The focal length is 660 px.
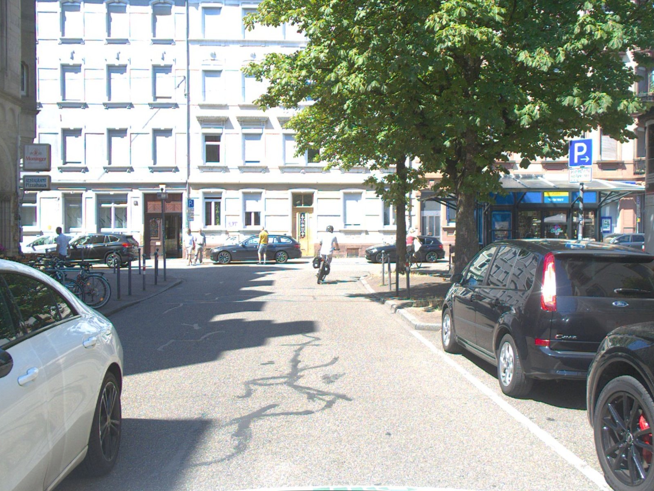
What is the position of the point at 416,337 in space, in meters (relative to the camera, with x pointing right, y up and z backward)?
(1.45, -1.43, -10.72)

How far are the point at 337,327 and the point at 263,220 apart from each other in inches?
1115

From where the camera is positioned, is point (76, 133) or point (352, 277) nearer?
point (352, 277)

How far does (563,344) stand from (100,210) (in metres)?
36.7

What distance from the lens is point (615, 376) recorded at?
14.7 feet

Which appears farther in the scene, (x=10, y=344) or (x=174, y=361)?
(x=174, y=361)

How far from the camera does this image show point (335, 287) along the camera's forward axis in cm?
2016

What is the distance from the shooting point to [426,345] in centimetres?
1001

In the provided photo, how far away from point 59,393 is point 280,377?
4.16 m

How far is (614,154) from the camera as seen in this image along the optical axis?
132 feet

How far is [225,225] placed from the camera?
3934cm

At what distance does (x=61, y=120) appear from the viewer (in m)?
38.8

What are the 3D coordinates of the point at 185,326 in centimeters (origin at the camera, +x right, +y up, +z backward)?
(-255, -139, -1196)

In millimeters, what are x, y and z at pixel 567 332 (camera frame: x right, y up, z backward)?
(2303, -793, -6324)

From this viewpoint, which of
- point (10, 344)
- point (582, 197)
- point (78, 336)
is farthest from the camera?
point (582, 197)

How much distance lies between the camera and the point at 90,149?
3889 centimetres

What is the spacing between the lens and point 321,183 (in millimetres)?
39450

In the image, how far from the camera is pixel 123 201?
39370 millimetres

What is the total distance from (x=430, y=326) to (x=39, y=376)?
9.13m

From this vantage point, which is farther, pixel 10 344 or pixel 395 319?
pixel 395 319

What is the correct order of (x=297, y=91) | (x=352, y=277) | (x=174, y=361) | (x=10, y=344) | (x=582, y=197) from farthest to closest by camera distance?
(x=352, y=277) → (x=582, y=197) → (x=297, y=91) → (x=174, y=361) → (x=10, y=344)

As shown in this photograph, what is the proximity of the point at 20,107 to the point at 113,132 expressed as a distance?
1942 cm

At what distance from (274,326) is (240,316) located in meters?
1.67
